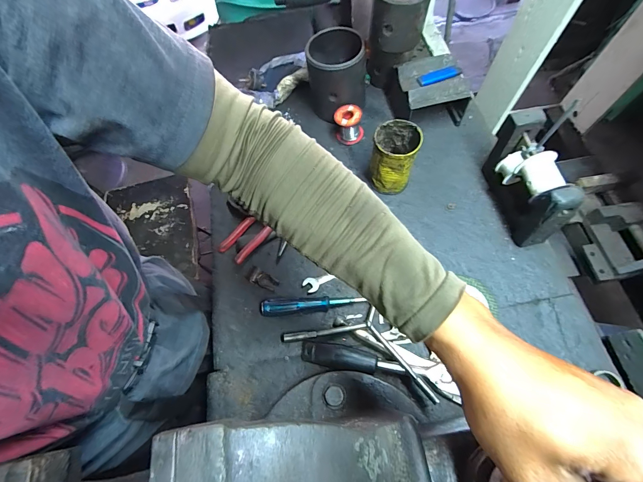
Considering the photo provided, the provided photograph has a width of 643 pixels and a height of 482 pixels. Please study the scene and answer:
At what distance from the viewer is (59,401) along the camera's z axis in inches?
10.63

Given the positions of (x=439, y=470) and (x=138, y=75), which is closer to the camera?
(x=138, y=75)

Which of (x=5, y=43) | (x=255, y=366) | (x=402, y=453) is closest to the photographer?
(x=5, y=43)

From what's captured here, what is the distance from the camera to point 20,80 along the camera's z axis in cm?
16.0

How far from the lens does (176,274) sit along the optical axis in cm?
55.0

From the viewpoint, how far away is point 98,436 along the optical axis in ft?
1.277

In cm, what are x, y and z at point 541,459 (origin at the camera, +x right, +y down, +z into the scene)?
(11.3, 11.3, 16.0)

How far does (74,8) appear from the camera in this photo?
0.517 ft

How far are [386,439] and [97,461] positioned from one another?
1.259 ft

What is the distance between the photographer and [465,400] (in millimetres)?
193

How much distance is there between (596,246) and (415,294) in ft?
2.285

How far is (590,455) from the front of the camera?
150 mm

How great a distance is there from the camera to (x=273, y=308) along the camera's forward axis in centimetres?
48.3

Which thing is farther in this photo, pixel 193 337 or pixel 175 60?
pixel 193 337

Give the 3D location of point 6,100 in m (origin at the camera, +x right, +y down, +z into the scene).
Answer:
(-0.165, -0.074, 0.163)

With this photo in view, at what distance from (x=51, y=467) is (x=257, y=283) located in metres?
0.334

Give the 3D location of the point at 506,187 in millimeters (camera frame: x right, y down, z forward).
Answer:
(310, -90, 523)

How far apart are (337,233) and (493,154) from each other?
438mm

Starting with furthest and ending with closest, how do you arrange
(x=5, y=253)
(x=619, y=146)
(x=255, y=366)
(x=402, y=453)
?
(x=619, y=146), (x=255, y=366), (x=402, y=453), (x=5, y=253)

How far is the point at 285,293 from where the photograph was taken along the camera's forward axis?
0.516 meters

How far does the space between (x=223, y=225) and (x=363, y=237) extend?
1.393 feet

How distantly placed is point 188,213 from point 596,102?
1189 mm

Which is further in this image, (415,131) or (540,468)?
(415,131)
